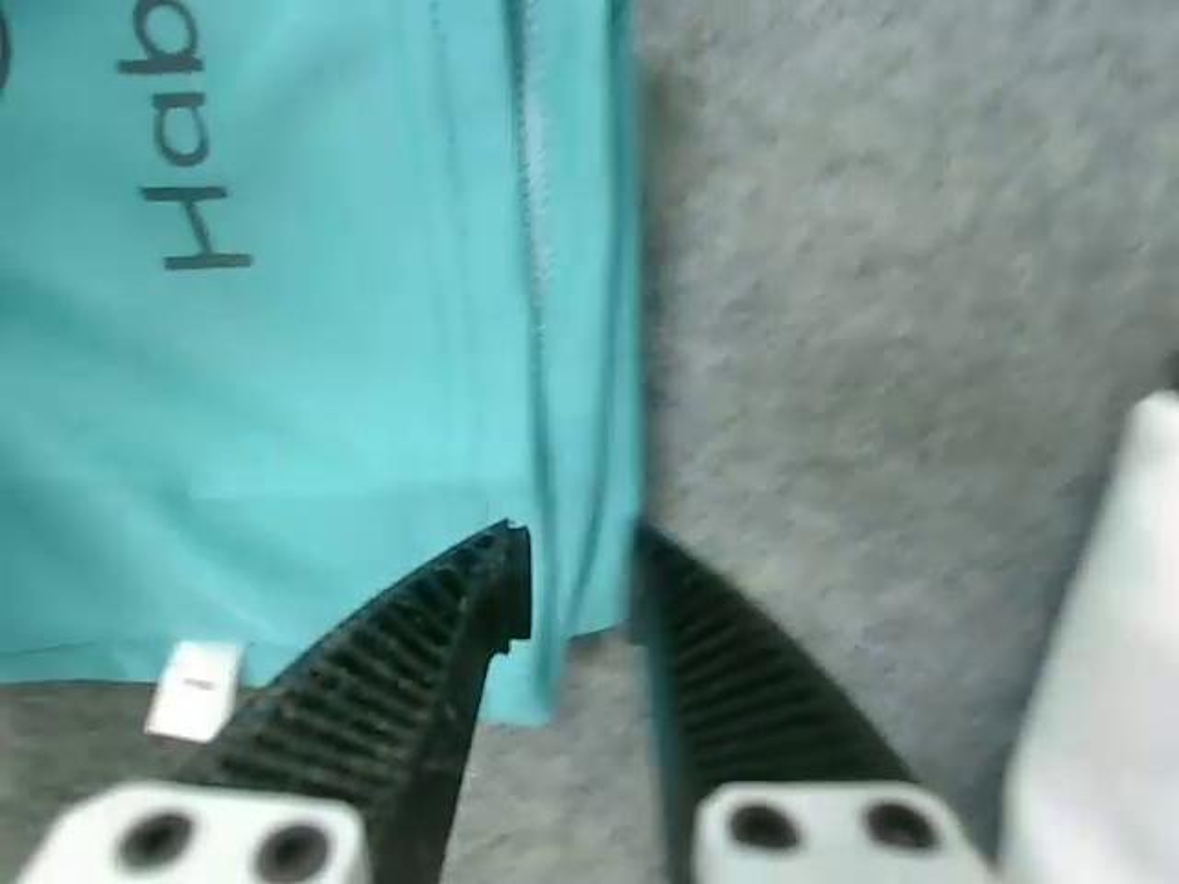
Prompt: Tell me the width of the small white tag in the real world. Report lengths in inches.
Response: 0.7 in

Prompt: Where along the depth axis is the small white tag, counting from the camera? Report lengths in inches.
Response: 7.6 in

